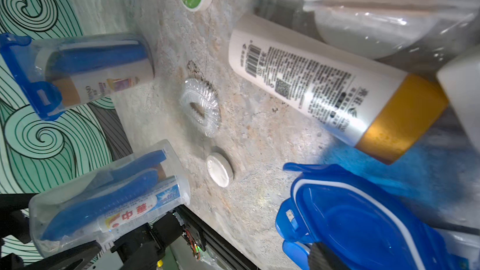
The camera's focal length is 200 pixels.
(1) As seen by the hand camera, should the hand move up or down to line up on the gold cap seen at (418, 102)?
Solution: Up
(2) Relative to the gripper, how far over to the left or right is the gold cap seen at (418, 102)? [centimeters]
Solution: 8.1 centimetres right
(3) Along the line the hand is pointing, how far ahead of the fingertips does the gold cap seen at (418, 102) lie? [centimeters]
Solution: Roughly 2.1 centimetres
